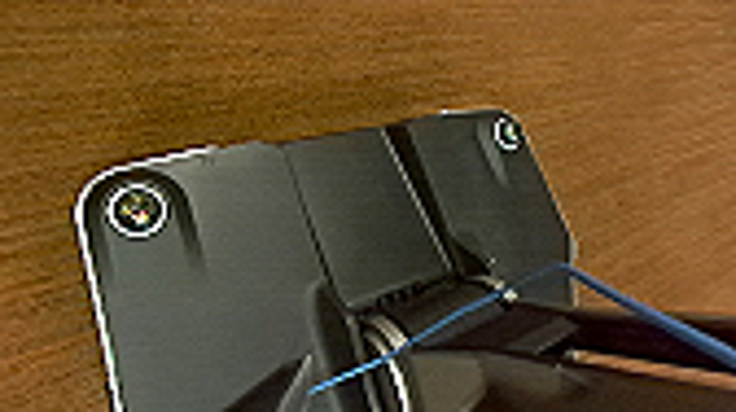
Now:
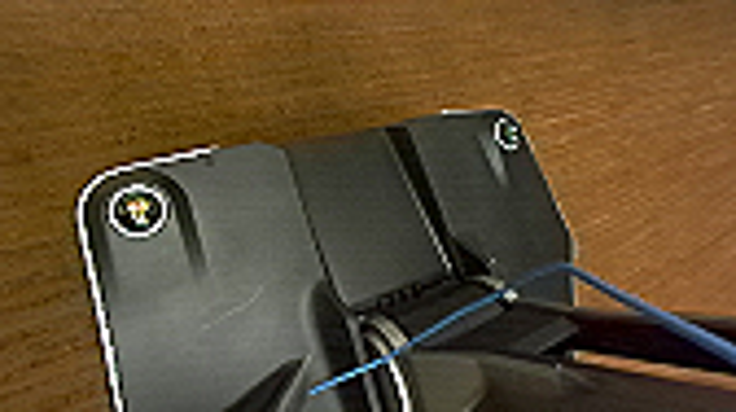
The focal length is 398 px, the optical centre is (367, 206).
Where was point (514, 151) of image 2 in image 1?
[514, 151]
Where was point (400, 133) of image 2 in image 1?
[400, 133]
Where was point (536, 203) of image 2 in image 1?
[536, 204]
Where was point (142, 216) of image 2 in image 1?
[142, 216]
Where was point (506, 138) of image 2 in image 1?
[505, 138]
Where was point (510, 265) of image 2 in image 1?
[510, 265]
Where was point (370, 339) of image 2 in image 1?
[369, 339]
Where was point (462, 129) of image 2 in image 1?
[461, 129]
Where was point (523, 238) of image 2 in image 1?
[522, 238]
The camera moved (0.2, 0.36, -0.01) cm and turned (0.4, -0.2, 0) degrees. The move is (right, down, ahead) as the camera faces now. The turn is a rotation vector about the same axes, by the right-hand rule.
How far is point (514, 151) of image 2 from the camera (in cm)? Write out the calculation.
Match in image 1: (514, 151)
Lens distortion: small
With the camera's turn undone = (514, 151) rotated by (-0.4, 0.2, 0) degrees = (515, 154)
Disparity in y = 154 - 151 = 3 px, too small to triangulate
Estimated depth ≈ 66.4 cm
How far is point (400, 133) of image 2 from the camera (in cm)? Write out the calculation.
Match in image 1: (400, 133)
Lens distortion: small
With the camera's turn undone = (400, 133) rotated by (-0.4, 0.2, 0) degrees = (401, 136)
Disparity in y = 136 - 133 = 3 px, too small to triangulate
Estimated depth ≈ 60.9 cm
